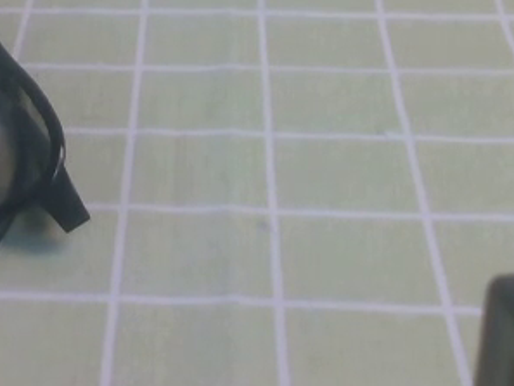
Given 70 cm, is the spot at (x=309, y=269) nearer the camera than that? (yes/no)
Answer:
Yes
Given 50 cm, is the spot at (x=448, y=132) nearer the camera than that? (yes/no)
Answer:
Yes
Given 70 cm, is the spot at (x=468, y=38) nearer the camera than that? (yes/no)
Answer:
Yes
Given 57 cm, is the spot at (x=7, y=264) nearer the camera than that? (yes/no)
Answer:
Yes
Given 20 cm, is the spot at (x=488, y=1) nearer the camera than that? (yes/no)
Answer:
No
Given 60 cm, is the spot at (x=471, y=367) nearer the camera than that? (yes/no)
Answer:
Yes
